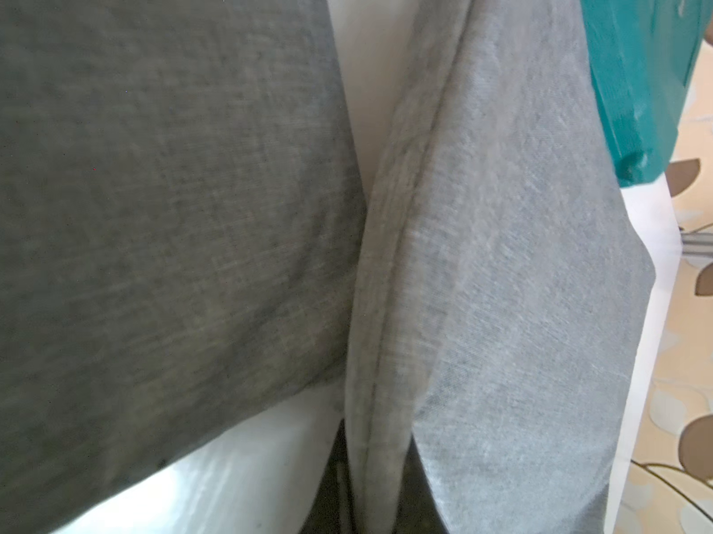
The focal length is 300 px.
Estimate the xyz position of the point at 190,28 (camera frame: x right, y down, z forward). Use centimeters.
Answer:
(-3.7, -5.1, 7.0)

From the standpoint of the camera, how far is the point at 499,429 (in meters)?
0.120

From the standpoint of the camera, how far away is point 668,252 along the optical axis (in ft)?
1.507

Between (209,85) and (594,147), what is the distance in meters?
0.198

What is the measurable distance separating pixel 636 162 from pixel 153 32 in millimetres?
252

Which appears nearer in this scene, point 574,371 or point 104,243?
point 104,243

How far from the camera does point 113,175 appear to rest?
6.6 cm

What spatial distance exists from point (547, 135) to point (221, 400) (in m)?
0.154

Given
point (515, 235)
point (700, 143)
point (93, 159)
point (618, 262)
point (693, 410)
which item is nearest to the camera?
point (93, 159)

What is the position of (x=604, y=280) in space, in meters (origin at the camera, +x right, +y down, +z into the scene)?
(0.165, 0.008, 0.189)

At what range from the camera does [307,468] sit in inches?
5.10

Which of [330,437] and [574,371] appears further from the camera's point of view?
[574,371]

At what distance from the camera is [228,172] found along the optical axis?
3.02 inches

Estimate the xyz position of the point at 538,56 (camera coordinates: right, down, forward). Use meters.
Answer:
(0.069, -0.074, 0.108)

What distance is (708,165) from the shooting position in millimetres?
391

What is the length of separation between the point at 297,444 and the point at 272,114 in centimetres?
11.6

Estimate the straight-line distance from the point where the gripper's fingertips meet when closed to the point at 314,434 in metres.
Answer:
0.044

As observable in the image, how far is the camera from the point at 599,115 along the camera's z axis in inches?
6.57

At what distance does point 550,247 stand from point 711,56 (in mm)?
372

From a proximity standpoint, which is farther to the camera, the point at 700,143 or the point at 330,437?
the point at 700,143

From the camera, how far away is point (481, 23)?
79 mm

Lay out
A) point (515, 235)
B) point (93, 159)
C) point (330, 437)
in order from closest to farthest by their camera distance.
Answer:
point (93, 159) → point (515, 235) → point (330, 437)

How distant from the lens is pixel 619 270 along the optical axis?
0.207 metres

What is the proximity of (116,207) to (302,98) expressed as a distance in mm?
53

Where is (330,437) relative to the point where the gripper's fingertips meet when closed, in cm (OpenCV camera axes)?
(-1.7, 2.0, 3.7)

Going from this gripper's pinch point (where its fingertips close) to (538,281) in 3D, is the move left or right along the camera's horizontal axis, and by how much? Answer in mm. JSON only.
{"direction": "right", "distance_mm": 73}

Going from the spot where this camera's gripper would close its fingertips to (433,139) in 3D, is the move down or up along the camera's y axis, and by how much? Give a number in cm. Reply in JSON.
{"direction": "up", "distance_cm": 8.1}
